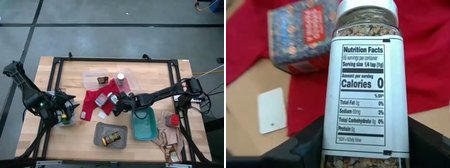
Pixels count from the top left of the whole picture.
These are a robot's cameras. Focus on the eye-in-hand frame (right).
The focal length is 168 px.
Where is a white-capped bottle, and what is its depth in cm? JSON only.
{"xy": [364, 93], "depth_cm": 8.6}
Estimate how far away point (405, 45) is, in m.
0.17
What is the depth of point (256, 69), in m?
0.22
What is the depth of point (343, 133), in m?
0.08
